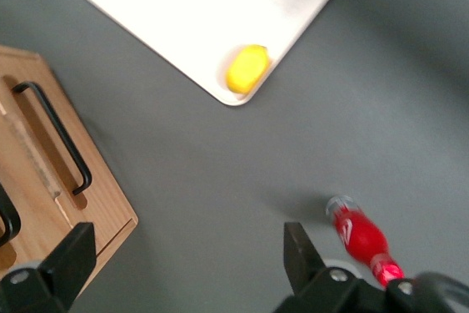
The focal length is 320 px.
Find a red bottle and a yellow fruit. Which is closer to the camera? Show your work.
Red bottle: at (364, 240), depth ≈ 40.9 cm
Yellow fruit: at (249, 65), depth ≈ 48.0 cm
Compare the depths: 40.9 < 48.0
Closer to the camera: red bottle
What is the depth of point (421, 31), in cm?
48.9
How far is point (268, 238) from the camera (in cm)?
54.7
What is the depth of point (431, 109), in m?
0.50
